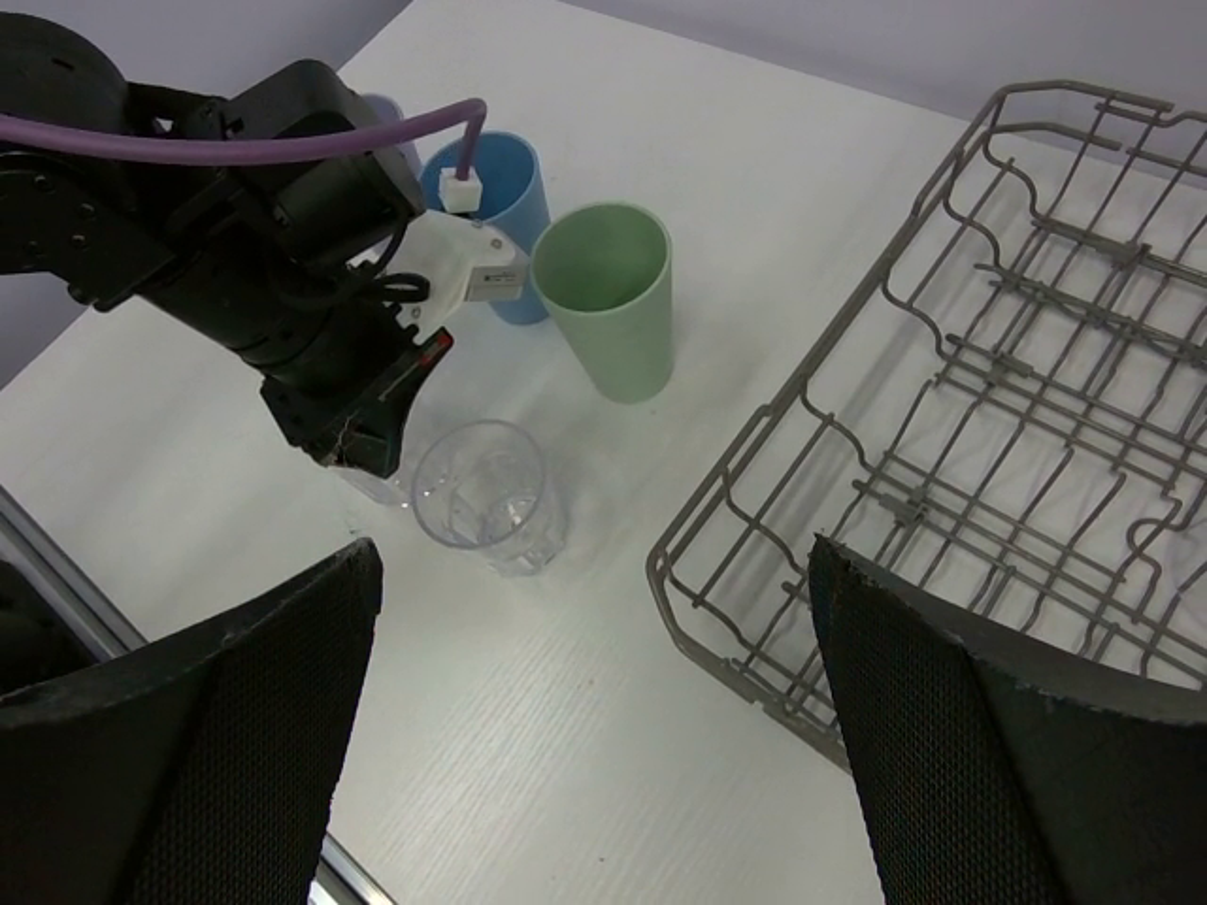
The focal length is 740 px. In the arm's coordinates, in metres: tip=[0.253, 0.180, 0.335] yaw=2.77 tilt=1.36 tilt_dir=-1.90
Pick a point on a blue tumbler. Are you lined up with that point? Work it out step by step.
Blue tumbler: at (513, 208)
Where the gripper would land, going straight down: (699, 743)
Error right in the picture: about -0.087 m
Error up in the picture: about 0.309 m
Picture right, in the arm's axes = (cos(yaw), sin(yaw)) = (cos(2.77), sin(2.77)) = (-0.932, 0.363)
Picture up, in the arm's axes = (-sin(yaw), cos(yaw)) = (-0.363, -0.932)
Move = error right * picture right + error up * picture up = -0.087 * (-0.932, 0.363) + 0.309 * (-0.363, -0.932) = (-0.031, -0.320) m
New position = tip + move = (0.253, 0.180) + (-0.031, -0.320) = (0.222, -0.140) m
Distance to move = sqrt((-0.031)^2 + (-0.320)^2) = 0.321 m
Lined up (within 0.02 m)? 0.321 >= 0.02, so no
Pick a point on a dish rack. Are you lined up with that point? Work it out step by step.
Dish rack: at (991, 425)
Where the gripper would land, going straight down: (699, 743)
Error right in the picture: about 0.204 m
Error up in the picture: about 0.188 m
Picture right, in the arm's axes = (cos(yaw), sin(yaw)) = (cos(2.77), sin(2.77)) = (-0.932, 0.363)
Picture up, in the arm's axes = (-sin(yaw), cos(yaw)) = (-0.363, -0.932)
Move = error right * picture right + error up * picture up = 0.204 * (-0.932, 0.363) + 0.188 * (-0.363, -0.932) = (-0.258, -0.101) m
New position = tip + move = (0.253, 0.180) + (-0.258, -0.101) = (-0.005, 0.079) m
Distance to move = sqrt((-0.258)^2 + (-0.101)^2) = 0.277 m
Lined up (within 0.02 m)? 0.277 >= 0.02, so no
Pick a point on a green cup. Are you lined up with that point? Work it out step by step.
Green cup: at (600, 263)
Where the gripper would land, going straight down: (699, 743)
Error right in the picture: about -0.039 m
Error up in the picture: about 0.293 m
Picture right, in the arm's axes = (cos(yaw), sin(yaw)) = (cos(2.77), sin(2.77)) = (-0.932, 0.363)
Picture up, in the arm's axes = (-sin(yaw), cos(yaw)) = (-0.363, -0.932)
Move = error right * picture right + error up * picture up = -0.039 * (-0.932, 0.363) + 0.293 * (-0.363, -0.932) = (-0.070, -0.287) m
New position = tip + move = (0.253, 0.180) + (-0.070, -0.287) = (0.183, -0.107) m
Distance to move = sqrt((-0.070)^2 + (-0.287)^2) = 0.295 m
Lined up (within 0.02 m)? 0.295 >= 0.02, so no
